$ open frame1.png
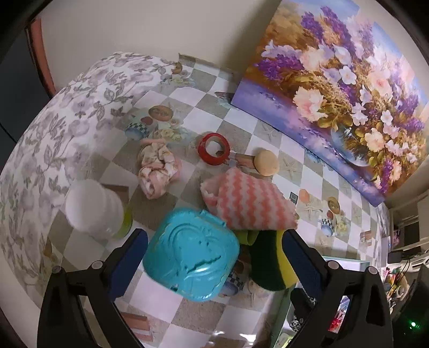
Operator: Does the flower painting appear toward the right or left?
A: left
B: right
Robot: B
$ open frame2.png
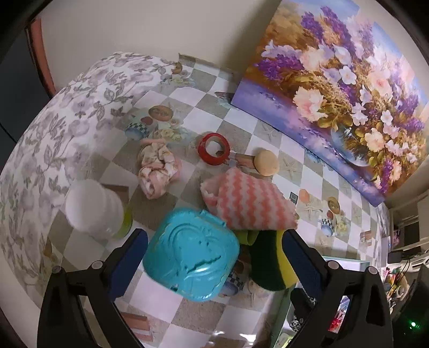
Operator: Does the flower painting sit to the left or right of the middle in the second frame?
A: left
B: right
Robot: B
